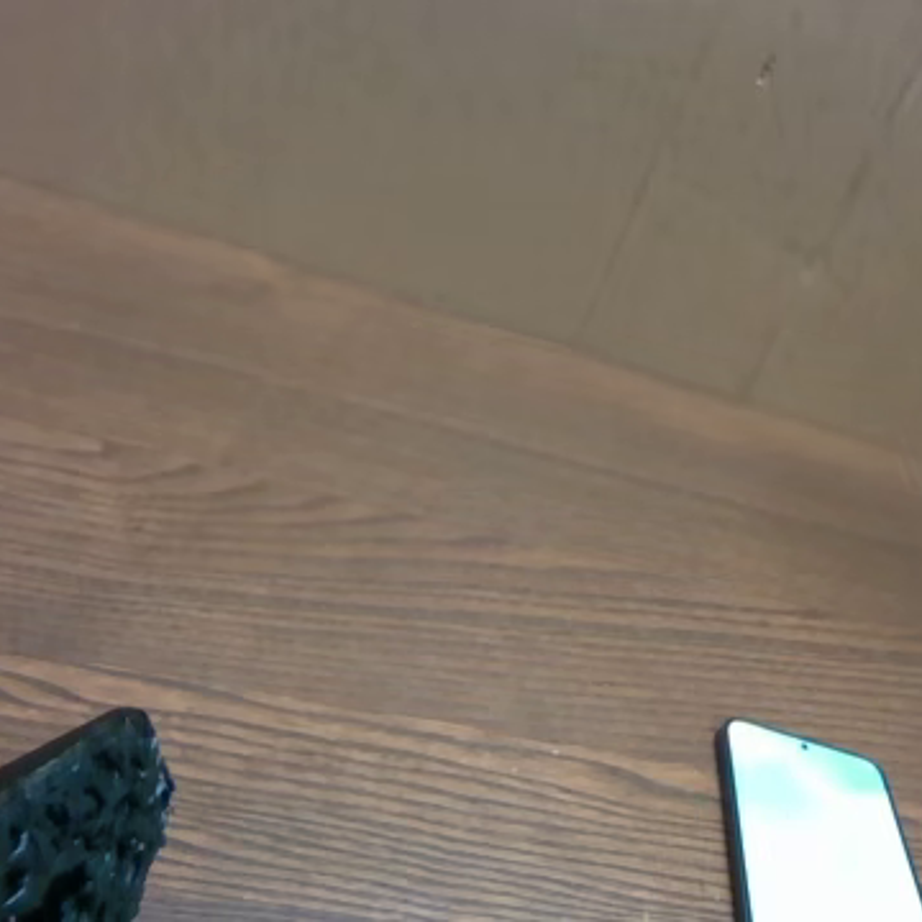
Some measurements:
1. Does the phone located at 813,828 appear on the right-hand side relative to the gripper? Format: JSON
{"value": true}
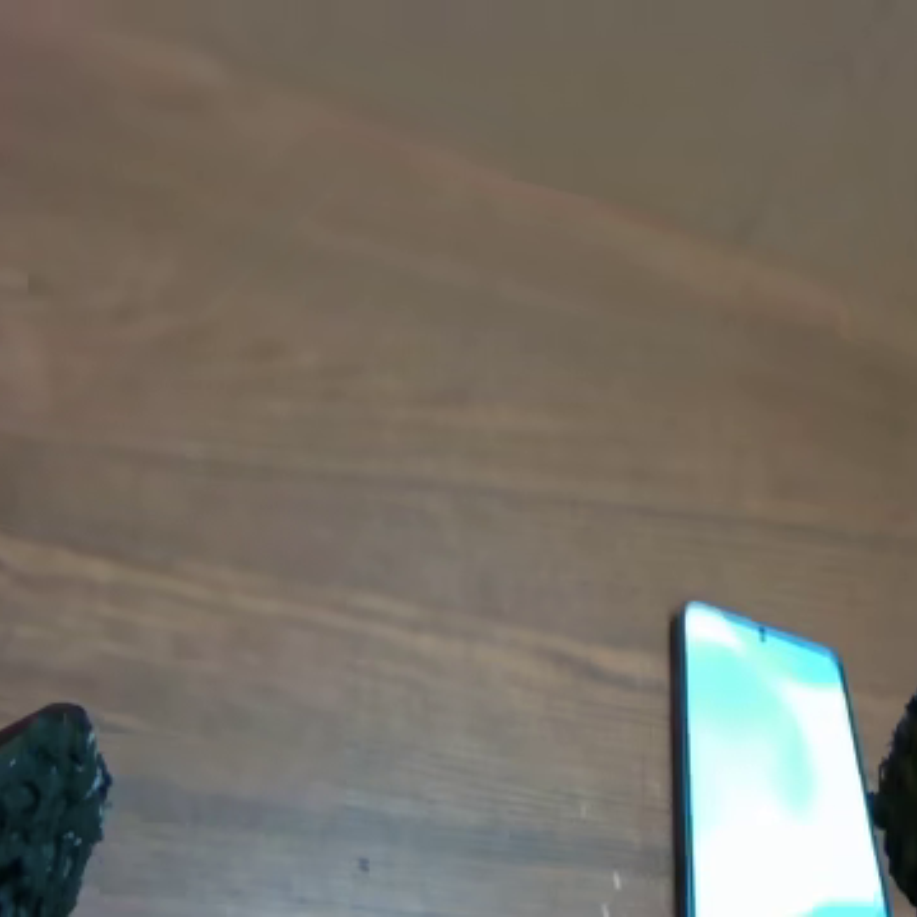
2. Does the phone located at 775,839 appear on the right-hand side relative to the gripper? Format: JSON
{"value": true}
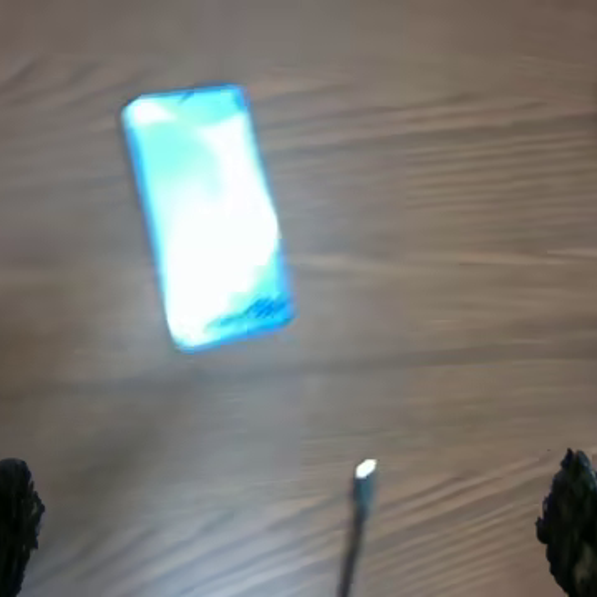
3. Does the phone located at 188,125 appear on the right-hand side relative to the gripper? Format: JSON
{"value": false}
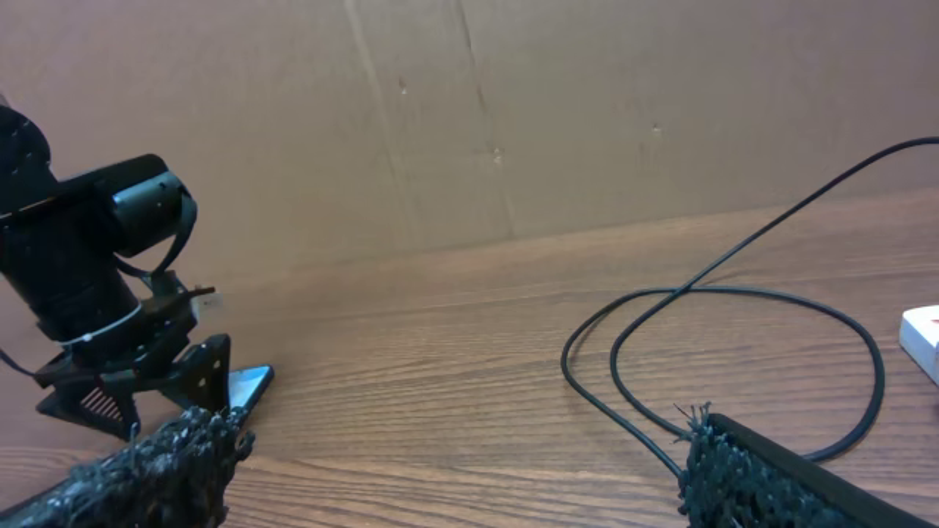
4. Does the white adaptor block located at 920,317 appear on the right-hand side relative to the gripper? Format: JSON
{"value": true}
